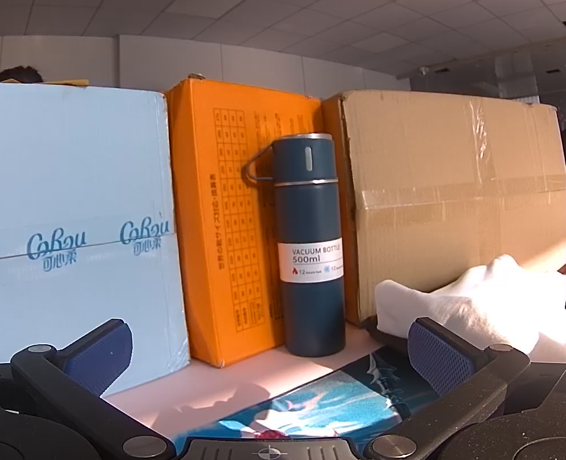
Check: the spot at pixel column 170, row 20 nearer than 9 m to camera? (Y/N) -> Y
In this picture, how far from the camera is the spot at pixel column 47, row 191? Answer in a sentence. -> I'd estimate 0.30 m.
Of the spot at pixel column 253, row 25 and the spot at pixel column 412, row 50, which is a longer way from the camera? Answer in a sentence. -> I think the spot at pixel column 412, row 50.
If I'm looking through this camera, how far away is the spot at pixel column 316, row 61? Tell me briefly. -> 5.25 m.
